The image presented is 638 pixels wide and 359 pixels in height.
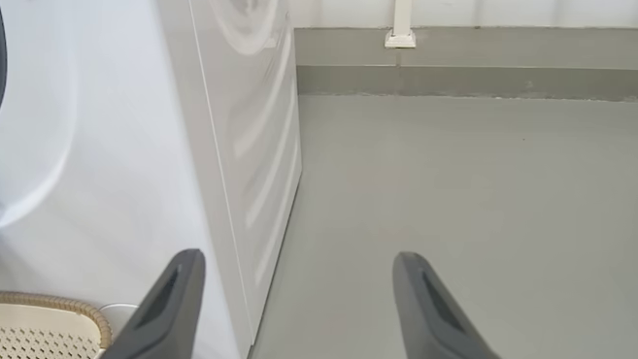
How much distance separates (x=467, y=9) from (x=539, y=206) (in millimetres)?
555

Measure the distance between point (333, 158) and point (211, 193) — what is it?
48.6 cm

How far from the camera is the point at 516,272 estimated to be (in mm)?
624

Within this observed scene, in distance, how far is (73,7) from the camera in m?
0.28

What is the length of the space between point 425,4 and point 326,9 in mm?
221

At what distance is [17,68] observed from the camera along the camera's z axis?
33.3 cm

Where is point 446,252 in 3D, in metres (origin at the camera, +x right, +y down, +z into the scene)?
(0.171, 0.100, 0.657)

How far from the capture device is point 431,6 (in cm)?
108.8

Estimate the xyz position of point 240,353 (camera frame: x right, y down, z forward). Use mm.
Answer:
(-83, 184, 494)

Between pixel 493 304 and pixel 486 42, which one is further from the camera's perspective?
pixel 486 42

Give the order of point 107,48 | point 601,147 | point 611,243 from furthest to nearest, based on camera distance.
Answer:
point 601,147
point 611,243
point 107,48

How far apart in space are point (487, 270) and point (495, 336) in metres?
0.10

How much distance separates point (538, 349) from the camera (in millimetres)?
533

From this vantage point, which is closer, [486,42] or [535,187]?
[535,187]

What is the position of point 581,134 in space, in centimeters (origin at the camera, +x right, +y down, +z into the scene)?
(45.9, -7.9, 86.8)

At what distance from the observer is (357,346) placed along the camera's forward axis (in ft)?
1.80

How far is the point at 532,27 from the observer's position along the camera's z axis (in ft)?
3.63

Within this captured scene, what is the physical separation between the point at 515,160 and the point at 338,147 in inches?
11.76

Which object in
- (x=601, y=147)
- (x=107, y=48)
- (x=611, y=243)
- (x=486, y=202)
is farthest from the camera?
(x=601, y=147)

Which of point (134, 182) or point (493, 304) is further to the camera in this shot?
point (493, 304)

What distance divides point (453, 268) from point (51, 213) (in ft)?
1.57

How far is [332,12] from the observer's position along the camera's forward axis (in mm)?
1097

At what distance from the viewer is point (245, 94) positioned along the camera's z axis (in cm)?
45.3
